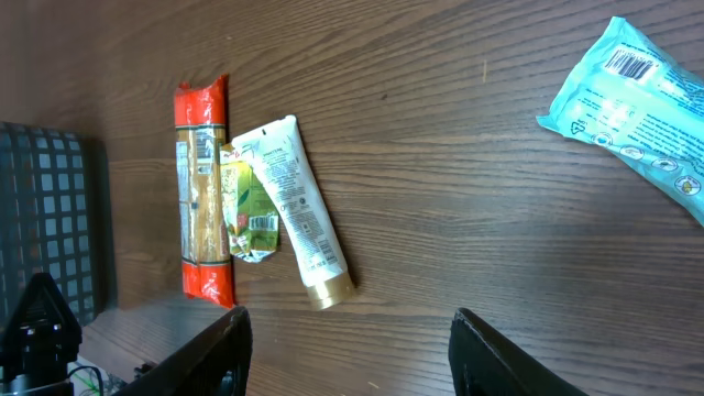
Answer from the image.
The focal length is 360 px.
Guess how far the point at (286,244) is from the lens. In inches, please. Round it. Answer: 17 inches
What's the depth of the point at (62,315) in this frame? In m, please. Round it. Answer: 0.39 meters
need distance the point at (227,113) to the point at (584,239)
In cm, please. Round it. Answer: 42 centimeters
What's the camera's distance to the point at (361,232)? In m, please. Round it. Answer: 0.38 meters
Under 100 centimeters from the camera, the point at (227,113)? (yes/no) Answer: yes
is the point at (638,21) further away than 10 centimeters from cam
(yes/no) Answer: yes
